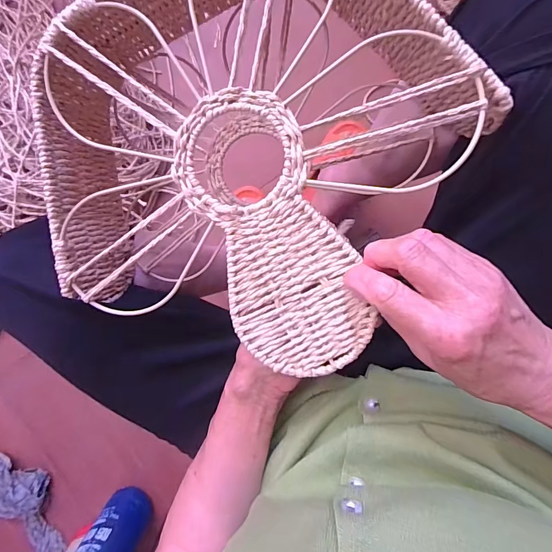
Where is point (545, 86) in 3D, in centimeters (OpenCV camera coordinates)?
(17.8, -12.9, 24.9)

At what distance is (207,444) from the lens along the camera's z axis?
0.349 m

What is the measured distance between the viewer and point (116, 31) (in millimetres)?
299

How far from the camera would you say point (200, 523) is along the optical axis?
339mm

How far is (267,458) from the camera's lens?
14.28 inches

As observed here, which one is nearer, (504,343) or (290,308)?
(504,343)

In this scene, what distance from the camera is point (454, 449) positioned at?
297mm

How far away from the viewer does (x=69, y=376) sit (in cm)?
35.4

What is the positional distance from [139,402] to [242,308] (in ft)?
0.525

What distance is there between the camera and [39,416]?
34.63 inches

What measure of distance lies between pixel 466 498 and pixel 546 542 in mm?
45

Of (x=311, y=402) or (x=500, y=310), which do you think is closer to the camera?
(x=500, y=310)

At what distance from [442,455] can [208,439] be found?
19.2 centimetres

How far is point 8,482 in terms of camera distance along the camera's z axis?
0.820m

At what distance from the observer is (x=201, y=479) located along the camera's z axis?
0.346m

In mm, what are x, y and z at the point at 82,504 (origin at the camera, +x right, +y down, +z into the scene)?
(-472, 541, 904)

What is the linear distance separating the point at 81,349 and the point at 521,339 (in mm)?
345

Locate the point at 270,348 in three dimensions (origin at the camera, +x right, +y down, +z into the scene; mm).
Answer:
(-7, 55, 298)

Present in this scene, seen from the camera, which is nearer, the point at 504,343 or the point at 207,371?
the point at 504,343

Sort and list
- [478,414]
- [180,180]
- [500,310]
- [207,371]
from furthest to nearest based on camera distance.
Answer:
[207,371] → [478,414] → [180,180] → [500,310]

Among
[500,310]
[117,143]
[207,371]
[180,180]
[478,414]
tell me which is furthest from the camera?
[117,143]

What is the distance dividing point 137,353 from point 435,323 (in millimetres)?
254

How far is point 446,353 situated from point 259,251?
14.2cm
